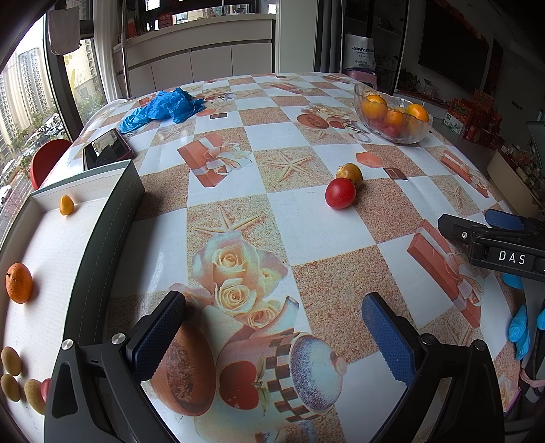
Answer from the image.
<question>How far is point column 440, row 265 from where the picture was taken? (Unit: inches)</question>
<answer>Point column 440, row 265 has a depth from the camera of 4.9 in.</answer>
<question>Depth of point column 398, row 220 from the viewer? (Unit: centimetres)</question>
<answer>Looking through the camera, point column 398, row 220 is about 15.1 cm away.</answer>
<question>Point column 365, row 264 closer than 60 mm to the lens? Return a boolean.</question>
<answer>False</answer>
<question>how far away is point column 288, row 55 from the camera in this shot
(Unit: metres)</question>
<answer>The camera sees point column 288, row 55 at a depth of 1.131 m.</answer>
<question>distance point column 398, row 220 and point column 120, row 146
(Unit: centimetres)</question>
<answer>Between point column 398, row 220 and point column 120, row 146, the distance is 33.6 cm.</answer>
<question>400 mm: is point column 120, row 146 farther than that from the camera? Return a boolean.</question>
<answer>False</answer>
